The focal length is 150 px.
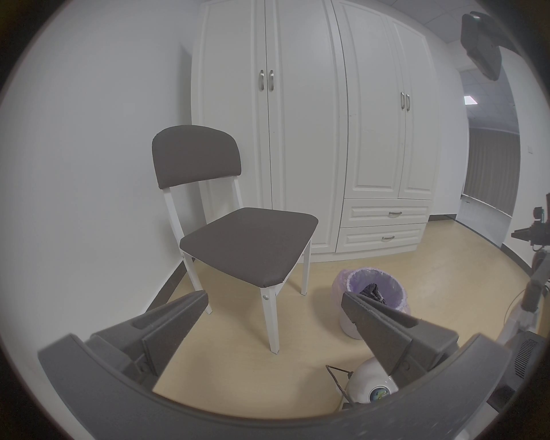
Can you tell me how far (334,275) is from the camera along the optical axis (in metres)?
0.84

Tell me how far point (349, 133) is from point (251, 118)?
495mm

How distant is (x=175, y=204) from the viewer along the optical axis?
786 millimetres

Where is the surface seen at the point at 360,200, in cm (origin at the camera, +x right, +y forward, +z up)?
(49.2, 78.2, 11.4)

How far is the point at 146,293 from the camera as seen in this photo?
52.1 cm

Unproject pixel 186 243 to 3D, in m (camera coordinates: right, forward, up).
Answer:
(-0.271, 0.415, -0.070)

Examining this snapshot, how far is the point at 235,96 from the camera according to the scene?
0.57m

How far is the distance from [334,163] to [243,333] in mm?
909

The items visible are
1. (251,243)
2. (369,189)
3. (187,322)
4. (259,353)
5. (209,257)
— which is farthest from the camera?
(369,189)

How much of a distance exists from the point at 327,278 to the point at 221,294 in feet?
2.02

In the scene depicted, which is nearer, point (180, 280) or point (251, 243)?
point (251, 243)

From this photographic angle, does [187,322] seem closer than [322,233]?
Yes

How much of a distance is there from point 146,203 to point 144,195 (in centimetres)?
4.1

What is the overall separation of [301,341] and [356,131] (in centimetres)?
100.6

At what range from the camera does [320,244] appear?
89.9cm

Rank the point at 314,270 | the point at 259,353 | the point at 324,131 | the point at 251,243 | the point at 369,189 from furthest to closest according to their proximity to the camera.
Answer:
the point at 314,270
the point at 369,189
the point at 324,131
the point at 259,353
the point at 251,243

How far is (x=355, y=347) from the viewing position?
43.2 cm

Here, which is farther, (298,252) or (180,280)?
(180,280)

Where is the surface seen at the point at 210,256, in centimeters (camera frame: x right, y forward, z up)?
(-16.2, 35.1, -9.0)

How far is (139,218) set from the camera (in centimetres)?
54.2

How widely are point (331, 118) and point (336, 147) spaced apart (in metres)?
0.15

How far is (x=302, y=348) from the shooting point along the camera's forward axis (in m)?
0.46

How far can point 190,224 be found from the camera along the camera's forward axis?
937 millimetres
